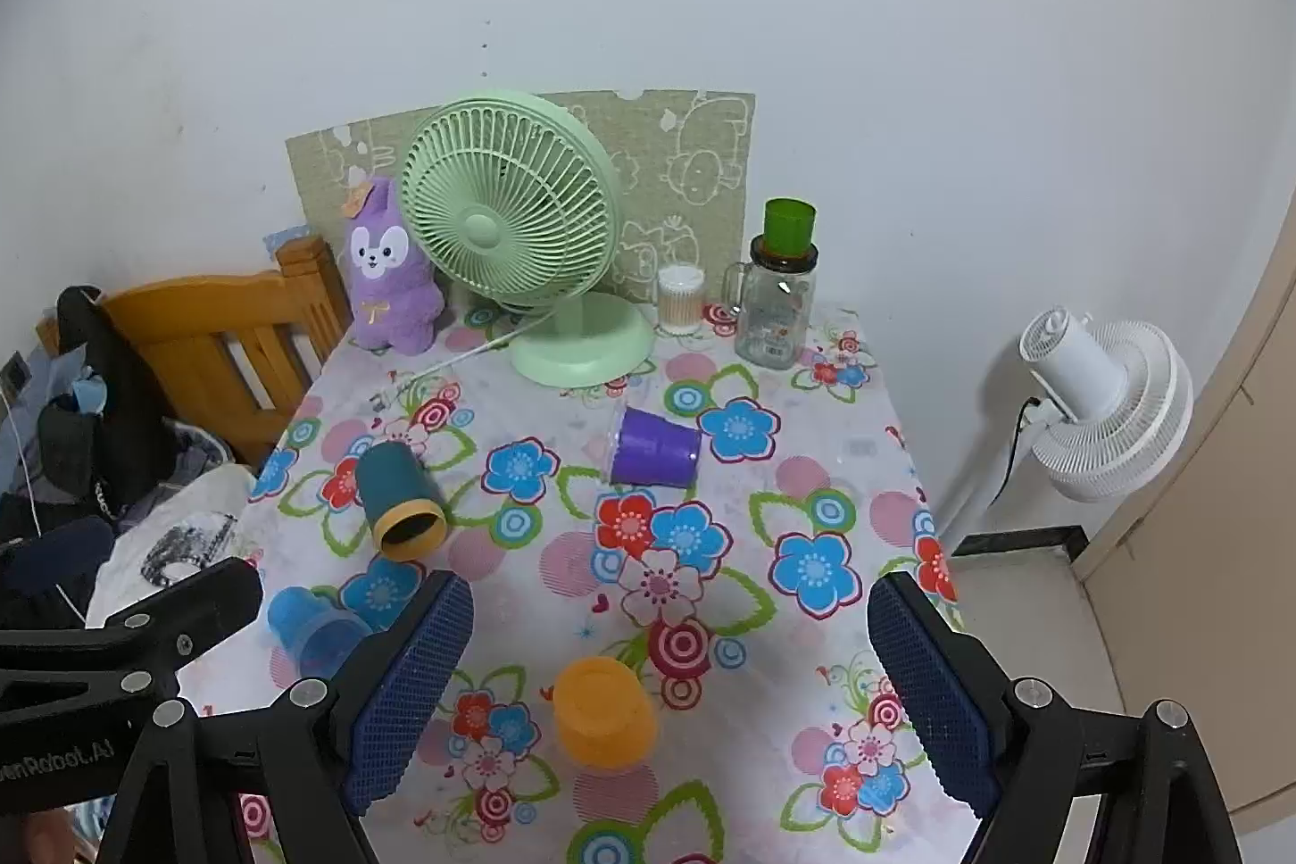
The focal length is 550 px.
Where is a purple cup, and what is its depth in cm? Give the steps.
Pixel: (655, 447)
Opposite edges: (617, 445), (698, 458)
Span in the image = sqrt((698 - 617)^2 + (458 - 445)^2) = 82 px
Physical span ≈ 7.1 cm
Depth = focal length * physical span / span in the image = 550 * 7.1 / 82 = 47.6 cm
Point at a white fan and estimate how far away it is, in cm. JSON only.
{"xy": [1101, 406], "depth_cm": 58.4}
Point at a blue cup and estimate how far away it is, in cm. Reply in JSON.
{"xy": [313, 630], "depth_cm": 31.7}
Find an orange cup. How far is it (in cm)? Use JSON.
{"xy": [603, 712], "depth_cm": 28.8}
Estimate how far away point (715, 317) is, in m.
0.702
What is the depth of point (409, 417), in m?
0.573
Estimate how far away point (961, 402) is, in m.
0.864
